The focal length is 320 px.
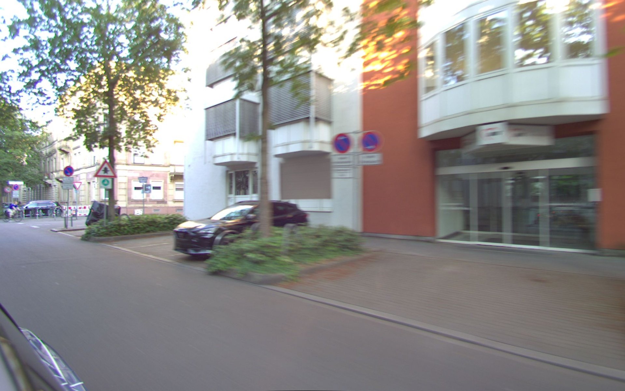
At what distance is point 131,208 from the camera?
32879 millimetres

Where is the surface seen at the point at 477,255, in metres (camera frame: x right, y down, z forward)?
(4.31, 1.51, 8.26)

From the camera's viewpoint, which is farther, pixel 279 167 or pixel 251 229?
pixel 279 167

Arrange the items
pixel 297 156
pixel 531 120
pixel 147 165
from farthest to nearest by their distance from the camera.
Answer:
pixel 147 165 → pixel 297 156 → pixel 531 120

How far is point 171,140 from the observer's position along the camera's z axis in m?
33.8

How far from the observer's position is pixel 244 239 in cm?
782

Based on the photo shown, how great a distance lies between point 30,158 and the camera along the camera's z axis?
4143cm

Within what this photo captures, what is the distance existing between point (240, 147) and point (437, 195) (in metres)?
9.35

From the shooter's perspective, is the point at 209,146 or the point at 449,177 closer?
the point at 449,177

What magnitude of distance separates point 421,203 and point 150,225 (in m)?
11.4

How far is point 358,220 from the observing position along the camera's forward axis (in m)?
12.3

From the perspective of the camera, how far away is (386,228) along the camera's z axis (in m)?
11.8

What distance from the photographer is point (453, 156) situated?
41.2 ft

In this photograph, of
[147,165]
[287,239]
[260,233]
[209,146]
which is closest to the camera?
[287,239]

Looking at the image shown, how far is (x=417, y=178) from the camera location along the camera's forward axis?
11.1 meters

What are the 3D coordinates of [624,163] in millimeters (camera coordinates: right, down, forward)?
(7561, -722, 7744)

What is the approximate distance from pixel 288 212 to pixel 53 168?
162ft

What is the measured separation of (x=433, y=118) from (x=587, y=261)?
202 inches

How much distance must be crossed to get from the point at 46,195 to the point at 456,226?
5719 cm

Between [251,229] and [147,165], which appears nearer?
[251,229]

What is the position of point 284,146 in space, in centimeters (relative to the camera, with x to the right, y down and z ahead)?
(-97, -193, 1338)

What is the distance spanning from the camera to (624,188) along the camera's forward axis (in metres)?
7.71

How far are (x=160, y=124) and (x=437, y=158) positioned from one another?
12785 millimetres
